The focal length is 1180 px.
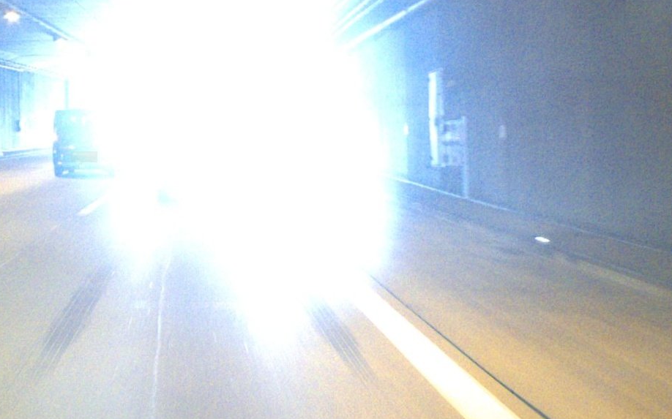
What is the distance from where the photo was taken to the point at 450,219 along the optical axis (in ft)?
68.3

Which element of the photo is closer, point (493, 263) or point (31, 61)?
point (493, 263)

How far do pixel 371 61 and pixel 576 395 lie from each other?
30475 millimetres

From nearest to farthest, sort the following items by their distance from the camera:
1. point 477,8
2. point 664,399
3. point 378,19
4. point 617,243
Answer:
point 664,399
point 617,243
point 477,8
point 378,19

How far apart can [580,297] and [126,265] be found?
4.92 m

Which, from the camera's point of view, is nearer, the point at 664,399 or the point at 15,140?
the point at 664,399

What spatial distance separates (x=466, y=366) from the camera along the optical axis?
26.3ft

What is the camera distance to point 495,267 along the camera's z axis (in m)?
13.9

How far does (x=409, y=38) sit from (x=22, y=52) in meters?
29.0

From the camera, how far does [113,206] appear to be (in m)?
22.8

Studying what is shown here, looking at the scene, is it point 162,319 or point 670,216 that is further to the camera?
point 670,216

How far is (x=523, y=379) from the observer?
772cm

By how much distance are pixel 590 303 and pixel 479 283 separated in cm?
144

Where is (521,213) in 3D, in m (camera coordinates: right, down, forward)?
(3.01, 0.05, 19.88)

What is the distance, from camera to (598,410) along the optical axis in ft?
22.7

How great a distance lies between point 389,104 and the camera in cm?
3380

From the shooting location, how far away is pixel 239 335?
357 inches

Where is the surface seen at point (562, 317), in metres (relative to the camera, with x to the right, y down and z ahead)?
(1.88, 0.85, 10.25)

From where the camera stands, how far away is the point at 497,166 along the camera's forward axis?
21.5m

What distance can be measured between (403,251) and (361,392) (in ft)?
27.1

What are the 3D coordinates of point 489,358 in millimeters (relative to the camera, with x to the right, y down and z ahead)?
(1030, 961, 8322)

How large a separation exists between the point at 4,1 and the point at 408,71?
11485mm

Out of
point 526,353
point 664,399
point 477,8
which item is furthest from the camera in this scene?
point 477,8
